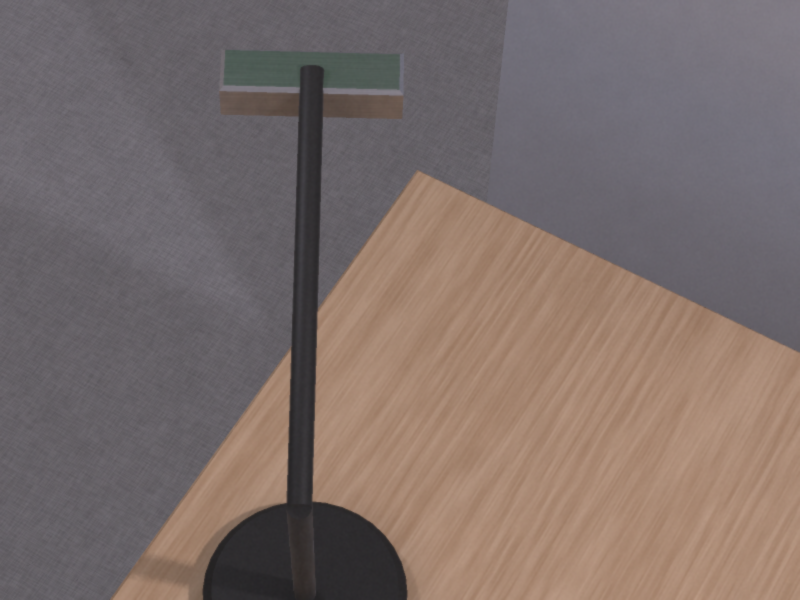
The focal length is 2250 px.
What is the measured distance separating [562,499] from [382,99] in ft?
0.999

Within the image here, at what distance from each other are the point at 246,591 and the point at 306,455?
223mm

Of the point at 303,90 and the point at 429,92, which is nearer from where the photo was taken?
the point at 303,90

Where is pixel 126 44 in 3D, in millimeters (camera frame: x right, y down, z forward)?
(-325, -303, 2677)

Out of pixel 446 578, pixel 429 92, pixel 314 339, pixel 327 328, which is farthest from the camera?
pixel 429 92

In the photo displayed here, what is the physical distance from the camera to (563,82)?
151.4cm

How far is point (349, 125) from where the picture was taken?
8.597 feet

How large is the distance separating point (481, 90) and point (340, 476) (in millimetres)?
1404

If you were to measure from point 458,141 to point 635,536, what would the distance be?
1366 millimetres

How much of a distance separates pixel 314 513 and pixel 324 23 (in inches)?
59.33

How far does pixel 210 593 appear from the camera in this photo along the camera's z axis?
1238 mm

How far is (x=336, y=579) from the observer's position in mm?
1245

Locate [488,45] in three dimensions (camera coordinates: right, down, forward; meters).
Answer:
(0.106, -0.304, 2.693)

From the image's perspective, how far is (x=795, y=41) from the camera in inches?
53.79

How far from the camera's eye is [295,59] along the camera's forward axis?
110.8 cm

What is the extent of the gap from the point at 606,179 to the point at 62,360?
1012 millimetres

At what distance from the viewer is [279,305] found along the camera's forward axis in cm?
248.0

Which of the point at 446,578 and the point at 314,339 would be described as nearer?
the point at 314,339

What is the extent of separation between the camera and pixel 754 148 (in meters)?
1.462

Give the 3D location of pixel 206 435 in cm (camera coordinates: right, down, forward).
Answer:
(-20.5, 14.4, 238.7)

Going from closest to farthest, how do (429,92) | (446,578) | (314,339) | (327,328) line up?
(314,339) < (446,578) < (327,328) < (429,92)

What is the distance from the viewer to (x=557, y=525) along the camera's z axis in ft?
4.225
